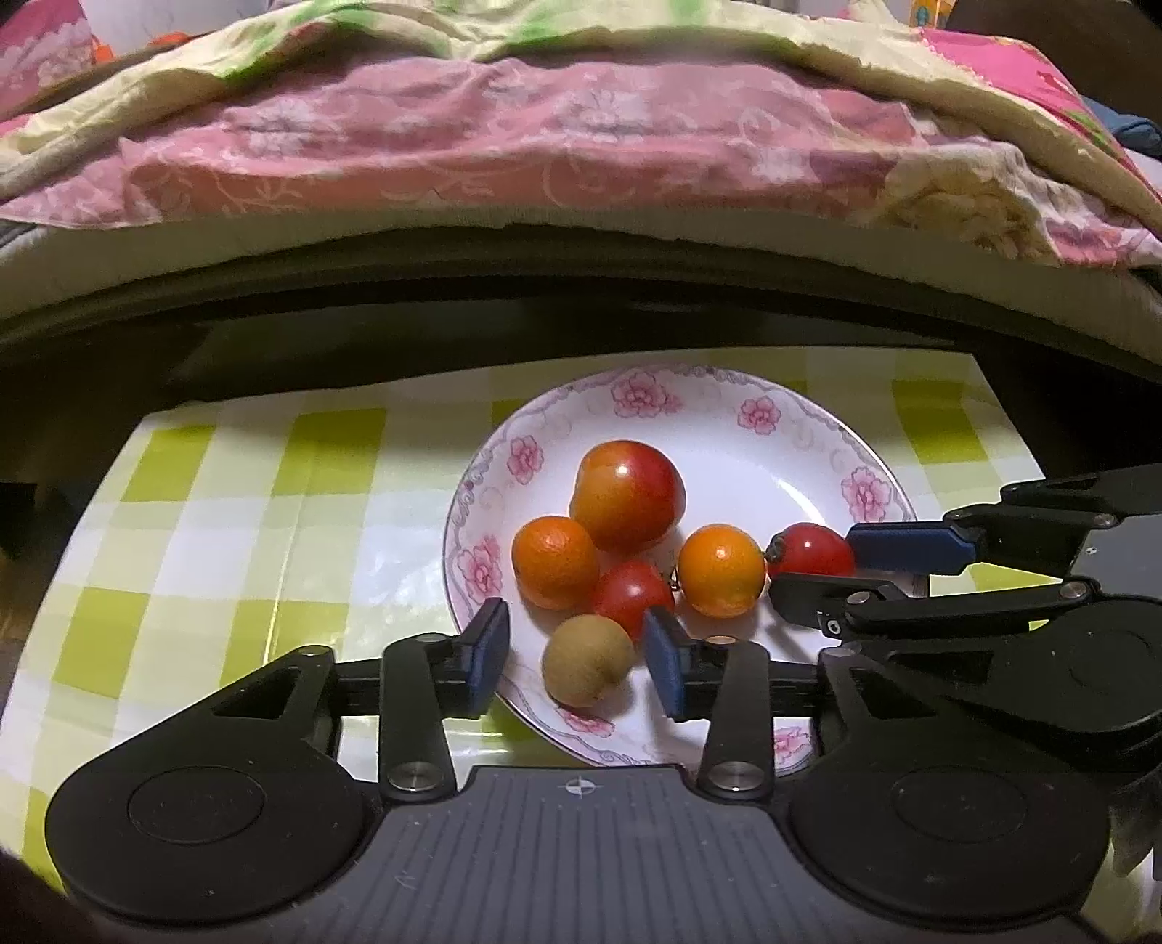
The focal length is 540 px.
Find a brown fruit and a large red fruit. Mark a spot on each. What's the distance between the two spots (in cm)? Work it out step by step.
Brown fruit: pixel (587, 660), depth ≈ 15.0 cm
Large red fruit: pixel (627, 493), depth ≈ 19.0 cm
Offset across the image ≈ 5.0 cm
Depth offset = 19.0 - 15.0 = 4.0 cm
Straight-line distance = sqrt(offset across the image^2 + depth offset^2) = sqrt(5.0^2 + 4.0^2) = 6.4 cm
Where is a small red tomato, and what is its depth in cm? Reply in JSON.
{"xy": [805, 549], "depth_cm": 18.3}
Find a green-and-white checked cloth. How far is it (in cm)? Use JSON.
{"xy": [244, 532], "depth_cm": 22.2}
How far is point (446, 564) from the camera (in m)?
0.18
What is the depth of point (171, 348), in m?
0.26
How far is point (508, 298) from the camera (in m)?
0.25
